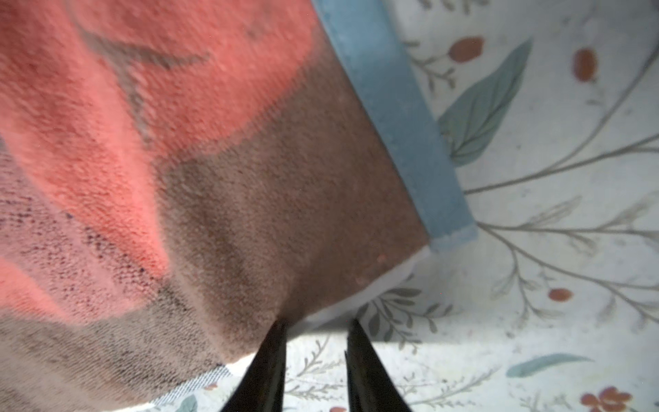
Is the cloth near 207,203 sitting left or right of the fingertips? Left.
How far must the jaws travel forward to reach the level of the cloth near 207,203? About 0.6 cm.
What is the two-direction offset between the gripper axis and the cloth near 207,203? 3.5 cm left, then 5.3 cm up.
